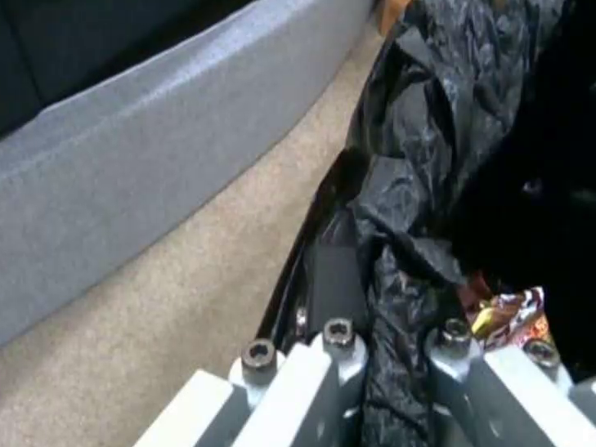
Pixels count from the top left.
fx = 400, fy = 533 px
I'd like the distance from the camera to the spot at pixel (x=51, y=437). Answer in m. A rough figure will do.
0.45
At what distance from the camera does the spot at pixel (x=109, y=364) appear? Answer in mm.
498
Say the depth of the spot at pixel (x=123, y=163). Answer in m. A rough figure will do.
0.49
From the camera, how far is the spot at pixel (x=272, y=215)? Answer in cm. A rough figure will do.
63
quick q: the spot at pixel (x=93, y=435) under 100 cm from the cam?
Yep
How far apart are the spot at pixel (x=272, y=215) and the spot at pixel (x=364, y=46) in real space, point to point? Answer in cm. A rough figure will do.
43
